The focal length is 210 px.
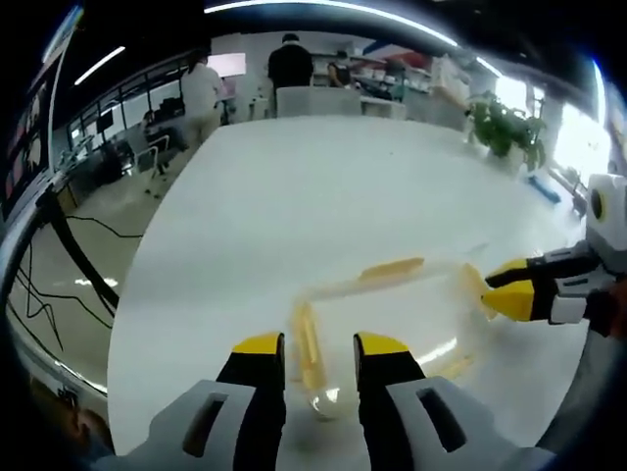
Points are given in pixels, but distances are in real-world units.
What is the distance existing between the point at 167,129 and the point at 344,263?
152.44 inches

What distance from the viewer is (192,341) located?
0.14 meters

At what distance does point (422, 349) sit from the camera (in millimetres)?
137

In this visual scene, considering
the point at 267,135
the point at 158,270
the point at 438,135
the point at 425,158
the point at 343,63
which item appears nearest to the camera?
the point at 158,270

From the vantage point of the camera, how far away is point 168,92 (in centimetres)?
240.1

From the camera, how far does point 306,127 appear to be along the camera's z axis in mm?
712

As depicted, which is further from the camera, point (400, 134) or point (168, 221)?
point (400, 134)

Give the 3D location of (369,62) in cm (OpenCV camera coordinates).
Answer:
(89.6, -311.0, 267.2)

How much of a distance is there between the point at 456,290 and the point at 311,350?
15.5 cm

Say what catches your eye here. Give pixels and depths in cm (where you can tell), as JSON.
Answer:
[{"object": "clear plastic container", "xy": [392, 314]}, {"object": "potted plant", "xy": [505, 143]}, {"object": "near-end latch", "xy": [307, 343], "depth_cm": 14.9}, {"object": "white table", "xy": [323, 196], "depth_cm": 31.1}]

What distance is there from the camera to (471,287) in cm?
17.8

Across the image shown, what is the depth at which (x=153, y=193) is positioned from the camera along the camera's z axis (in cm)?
187.1

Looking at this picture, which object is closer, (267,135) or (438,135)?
(267,135)

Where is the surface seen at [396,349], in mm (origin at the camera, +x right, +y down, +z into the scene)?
(35, 51, 80)

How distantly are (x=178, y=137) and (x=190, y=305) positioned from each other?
3.72 m

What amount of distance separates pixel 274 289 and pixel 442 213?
26.6 cm

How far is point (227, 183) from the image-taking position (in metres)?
0.36

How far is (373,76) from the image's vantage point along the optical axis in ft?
9.25
